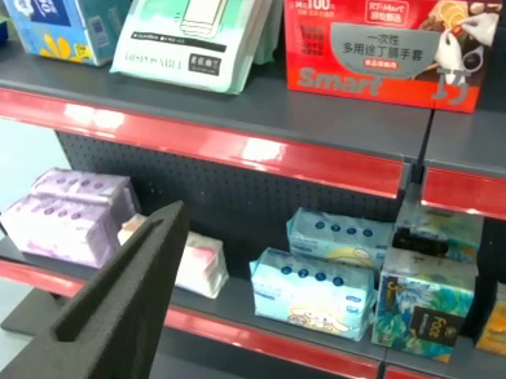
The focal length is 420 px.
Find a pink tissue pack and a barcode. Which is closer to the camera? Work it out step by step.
Pink tissue pack: pixel (60, 228), depth ≈ 76.9 cm
Barcode: pixel (95, 21), depth ≈ 55.3 cm
Depths: 55.3 < 76.9
Closer: barcode
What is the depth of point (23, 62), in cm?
58.2
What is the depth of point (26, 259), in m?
0.823
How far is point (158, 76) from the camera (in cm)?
52.0
